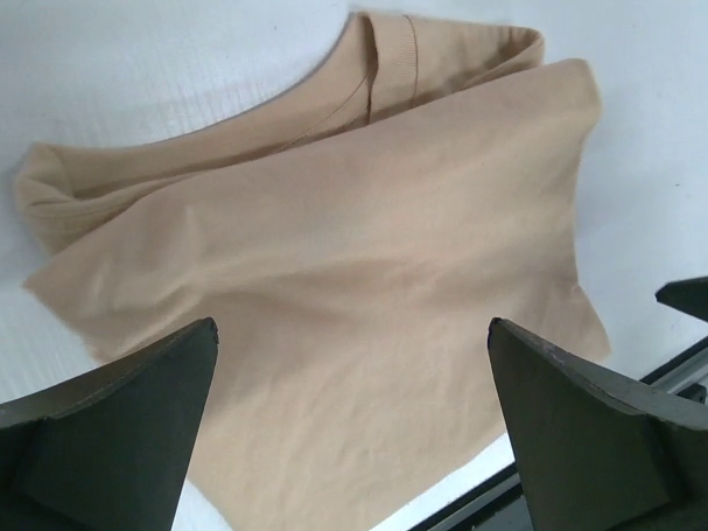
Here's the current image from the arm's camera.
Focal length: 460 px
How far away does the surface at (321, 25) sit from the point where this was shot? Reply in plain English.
The distance from the camera to the surface at (321, 25) is 8.5 inches.
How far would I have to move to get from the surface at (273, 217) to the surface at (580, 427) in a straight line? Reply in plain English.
The direct distance between the surface at (273, 217) and the surface at (580, 427) works out to 6.3 inches.
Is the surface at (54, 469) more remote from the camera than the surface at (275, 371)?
no
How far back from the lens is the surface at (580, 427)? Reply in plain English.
The camera sees the surface at (580, 427) at a depth of 3.4 inches.
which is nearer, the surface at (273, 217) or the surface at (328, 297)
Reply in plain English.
Of the surface at (273, 217) and the surface at (328, 297), the lower depth value goes to the surface at (273, 217).
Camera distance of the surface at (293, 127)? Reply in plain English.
The surface at (293, 127) appears at a camera distance of 8.6 inches.
